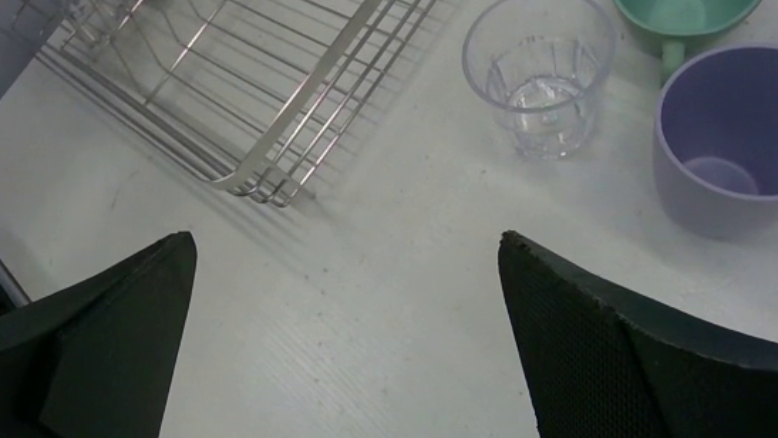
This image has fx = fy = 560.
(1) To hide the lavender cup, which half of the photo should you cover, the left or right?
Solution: right
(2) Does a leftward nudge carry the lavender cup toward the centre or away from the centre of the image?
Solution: toward the centre
